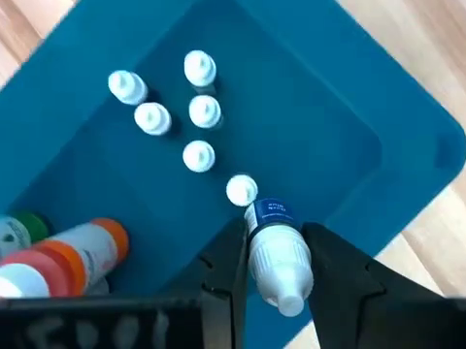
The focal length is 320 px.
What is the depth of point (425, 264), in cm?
21.8
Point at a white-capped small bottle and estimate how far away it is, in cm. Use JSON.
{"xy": [280, 256], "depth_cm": 8.0}
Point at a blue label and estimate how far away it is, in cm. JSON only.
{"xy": [269, 211], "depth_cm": 9.9}
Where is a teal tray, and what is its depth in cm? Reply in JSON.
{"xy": [345, 140], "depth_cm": 21.2}
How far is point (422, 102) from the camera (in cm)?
15.2
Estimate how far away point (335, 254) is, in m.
0.078
